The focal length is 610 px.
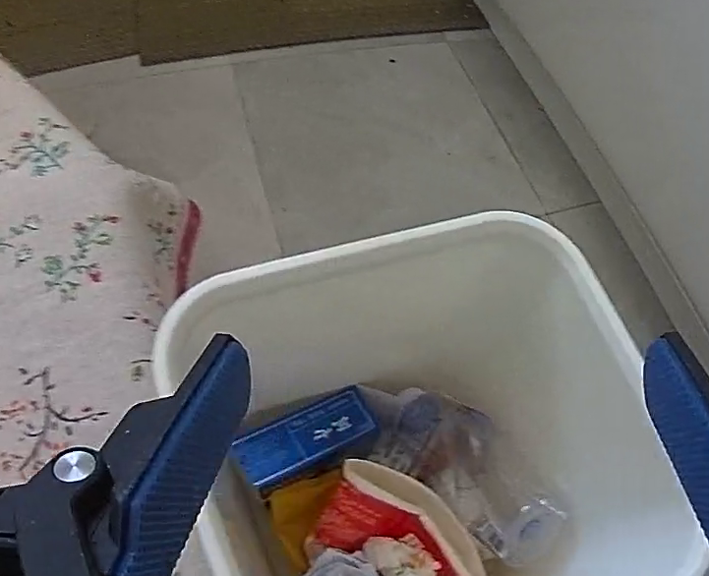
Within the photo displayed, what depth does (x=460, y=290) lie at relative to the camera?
13.67 inches

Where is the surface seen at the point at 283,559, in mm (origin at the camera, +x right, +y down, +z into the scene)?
(-59, 207, 427)

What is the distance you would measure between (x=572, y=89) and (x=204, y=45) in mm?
453

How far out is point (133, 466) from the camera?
0.265 feet

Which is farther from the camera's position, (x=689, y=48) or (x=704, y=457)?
(x=689, y=48)

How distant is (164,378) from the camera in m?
0.252

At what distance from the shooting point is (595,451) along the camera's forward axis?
1.073 ft

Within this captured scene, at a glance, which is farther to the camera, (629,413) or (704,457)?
(629,413)

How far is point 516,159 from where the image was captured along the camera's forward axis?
2.275 ft

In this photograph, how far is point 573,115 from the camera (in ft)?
2.172

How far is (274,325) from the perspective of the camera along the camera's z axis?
30.4 centimetres

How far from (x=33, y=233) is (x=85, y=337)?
65 mm

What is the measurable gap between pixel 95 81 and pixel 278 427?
0.484 metres

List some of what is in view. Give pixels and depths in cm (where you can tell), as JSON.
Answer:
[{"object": "white trash bin", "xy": [549, 263], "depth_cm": 32.2}, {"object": "clear plastic bottle", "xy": [480, 469]}, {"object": "red-and-white paper cup", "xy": [400, 529], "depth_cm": 41.3}, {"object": "blue box", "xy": [302, 436], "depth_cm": 43.0}]

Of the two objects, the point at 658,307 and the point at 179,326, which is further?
the point at 658,307

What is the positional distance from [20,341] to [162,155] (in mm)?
413

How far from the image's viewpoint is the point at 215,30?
72.1cm

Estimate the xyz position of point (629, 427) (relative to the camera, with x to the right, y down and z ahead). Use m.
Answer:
(0.141, 0.078, 0.293)
